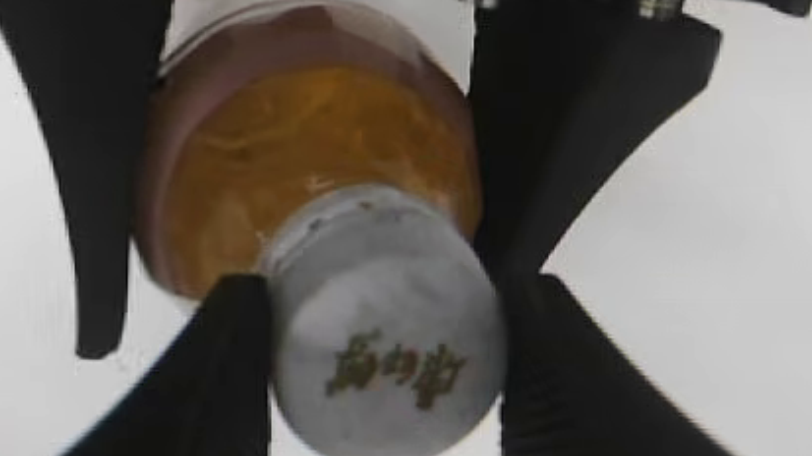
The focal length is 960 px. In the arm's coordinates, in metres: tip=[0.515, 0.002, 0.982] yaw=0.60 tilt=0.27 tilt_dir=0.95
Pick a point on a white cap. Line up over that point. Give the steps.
White cap: pixel (384, 348)
Where the gripper would land: (390, 352)
Gap right in the picture ~ -0.004 m
Gap up in the picture ~ 0.008 m
Picture right, in the arm's axes = (cos(yaw), sin(yaw)) = (cos(0.60), sin(0.60)) = (0.825, 0.565)
Picture up, in the arm's axes = (-sin(yaw), cos(yaw)) = (-0.565, 0.825)
Move = gap right * picture right + gap up * picture up = -0.004 * (0.825, 0.565) + 0.008 * (-0.565, 0.825) = (-0.008, 0.004) m
New position = tip + move = (0.515, 0.002) + (-0.008, 0.004) = (0.507, 0.006) m
Distance to move = sqrt((-0.008)**2 + 0.004**2) = 0.009 m
Lined up to begin with (within 0.02 m)? 0.009 < 0.02, so yes
